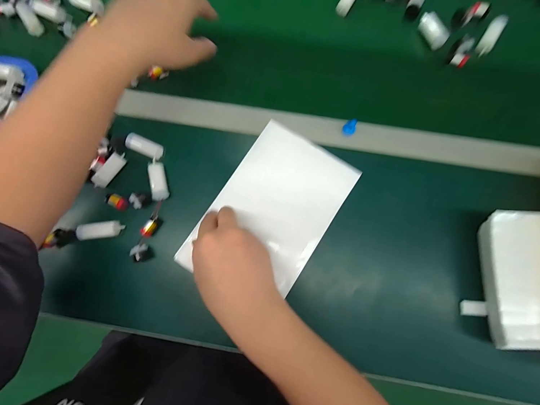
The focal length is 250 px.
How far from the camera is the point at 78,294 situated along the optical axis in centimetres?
35.7

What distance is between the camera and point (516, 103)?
383 millimetres

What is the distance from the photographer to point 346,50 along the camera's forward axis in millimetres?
489

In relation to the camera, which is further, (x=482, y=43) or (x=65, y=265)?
(x=482, y=43)

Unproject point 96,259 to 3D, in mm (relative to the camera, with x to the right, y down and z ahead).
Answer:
(-255, 83, 372)

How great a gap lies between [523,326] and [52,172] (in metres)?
0.572

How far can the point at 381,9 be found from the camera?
17.23 inches

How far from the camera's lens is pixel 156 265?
0.404 meters

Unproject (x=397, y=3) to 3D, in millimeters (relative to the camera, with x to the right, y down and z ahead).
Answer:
(215, -336, 428)

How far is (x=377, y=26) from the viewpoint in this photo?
450 millimetres

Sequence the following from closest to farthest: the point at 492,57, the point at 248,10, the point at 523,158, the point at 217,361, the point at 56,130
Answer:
the point at 56,130
the point at 217,361
the point at 523,158
the point at 492,57
the point at 248,10

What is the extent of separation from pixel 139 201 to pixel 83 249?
11.7cm

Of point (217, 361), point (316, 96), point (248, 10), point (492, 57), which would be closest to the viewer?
point (217, 361)

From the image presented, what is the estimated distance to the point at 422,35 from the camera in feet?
1.337

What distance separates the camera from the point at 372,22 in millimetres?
449

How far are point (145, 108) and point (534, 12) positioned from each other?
0.647m

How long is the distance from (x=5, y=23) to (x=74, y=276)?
1.477 feet

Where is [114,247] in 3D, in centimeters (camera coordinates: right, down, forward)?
(-23.7, 6.8, 38.5)

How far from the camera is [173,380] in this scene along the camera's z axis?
0.847 feet

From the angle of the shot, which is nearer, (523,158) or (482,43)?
(523,158)

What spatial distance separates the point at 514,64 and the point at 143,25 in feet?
1.668

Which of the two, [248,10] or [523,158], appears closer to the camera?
[523,158]

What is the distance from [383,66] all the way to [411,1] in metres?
0.097
